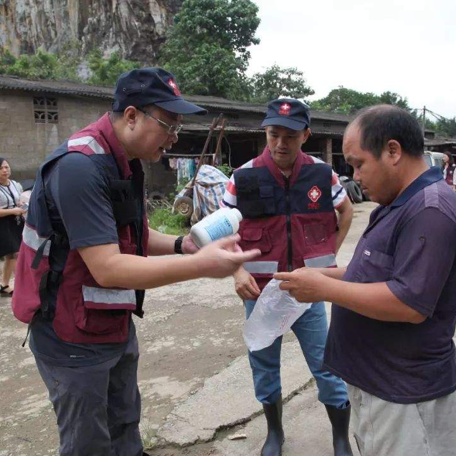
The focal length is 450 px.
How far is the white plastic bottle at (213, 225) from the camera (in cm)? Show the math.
Opposite edges: (190, 236), (242, 215)
True size ≈ 21.5 cm
Apparent size = sqrt((242 - 190)^2 + (236 - 215)^2) = 56 px
Distance from the camera = focal length * true size / apparent size = 450 * 21.5 / 56 = 172.8 cm
